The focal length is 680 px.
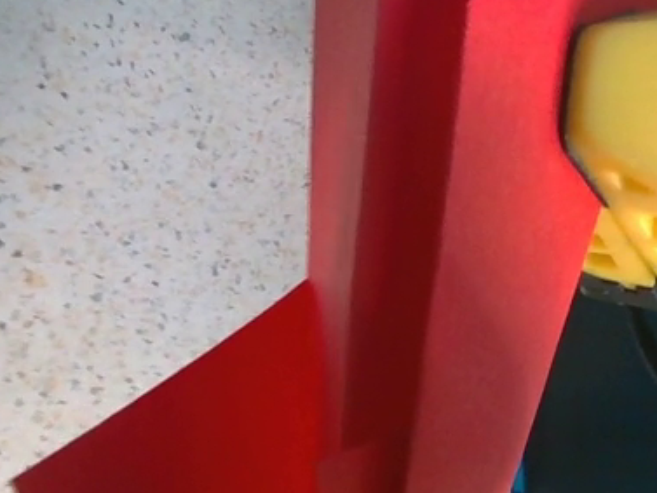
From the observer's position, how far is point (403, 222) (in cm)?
7.1

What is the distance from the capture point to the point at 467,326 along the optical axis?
7.8cm

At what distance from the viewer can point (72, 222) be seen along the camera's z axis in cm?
23.8

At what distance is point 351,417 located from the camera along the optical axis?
75 millimetres

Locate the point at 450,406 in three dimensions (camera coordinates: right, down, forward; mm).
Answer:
(15, 19, 79)

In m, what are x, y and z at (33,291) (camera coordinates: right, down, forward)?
(-0.091, 0.014, 0.224)

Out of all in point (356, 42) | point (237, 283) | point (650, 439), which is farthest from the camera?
point (650, 439)

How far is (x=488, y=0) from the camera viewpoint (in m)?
0.069

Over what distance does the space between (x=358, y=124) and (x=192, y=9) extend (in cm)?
25.1

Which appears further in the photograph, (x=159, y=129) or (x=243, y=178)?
(x=243, y=178)

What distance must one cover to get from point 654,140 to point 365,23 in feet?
0.134

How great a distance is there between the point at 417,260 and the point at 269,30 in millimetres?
296

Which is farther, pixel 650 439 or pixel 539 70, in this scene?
pixel 650 439

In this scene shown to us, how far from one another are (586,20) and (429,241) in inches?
1.47

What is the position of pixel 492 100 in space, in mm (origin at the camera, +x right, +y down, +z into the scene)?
(18, -16, 73)

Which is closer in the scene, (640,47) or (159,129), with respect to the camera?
(640,47)

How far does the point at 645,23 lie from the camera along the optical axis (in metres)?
0.080

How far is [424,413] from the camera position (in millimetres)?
76

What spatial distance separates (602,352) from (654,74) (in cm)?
63.4

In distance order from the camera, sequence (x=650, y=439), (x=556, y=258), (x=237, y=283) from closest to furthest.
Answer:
(x=556, y=258) < (x=237, y=283) < (x=650, y=439)

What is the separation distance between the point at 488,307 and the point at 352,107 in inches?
1.15

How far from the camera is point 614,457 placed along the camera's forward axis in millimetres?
656

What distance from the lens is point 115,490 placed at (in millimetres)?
81
